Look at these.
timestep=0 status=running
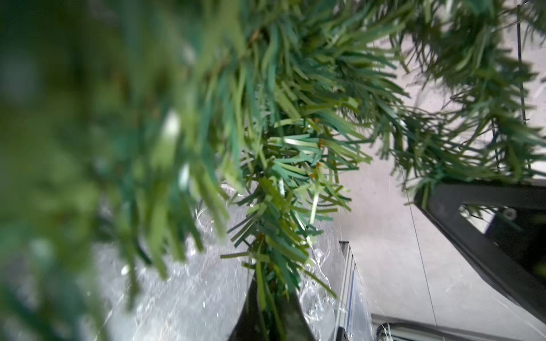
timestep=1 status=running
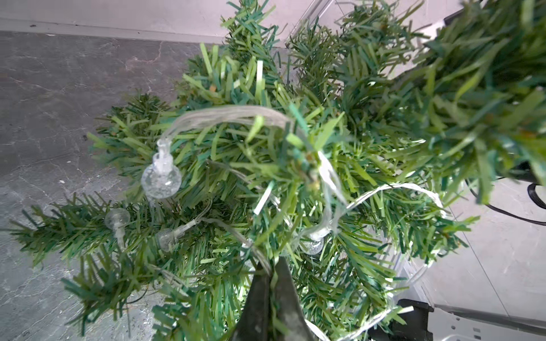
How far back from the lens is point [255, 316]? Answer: approx. 0.063 meters
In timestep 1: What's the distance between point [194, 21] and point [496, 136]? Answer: approx. 0.551 meters
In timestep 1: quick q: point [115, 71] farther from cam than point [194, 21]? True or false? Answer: false
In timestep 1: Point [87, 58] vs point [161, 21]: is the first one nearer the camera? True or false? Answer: true
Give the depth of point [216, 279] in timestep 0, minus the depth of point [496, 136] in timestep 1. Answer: 0.119 meters
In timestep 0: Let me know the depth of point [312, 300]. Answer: approx. 0.331 meters
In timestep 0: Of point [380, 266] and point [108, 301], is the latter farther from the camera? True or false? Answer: false
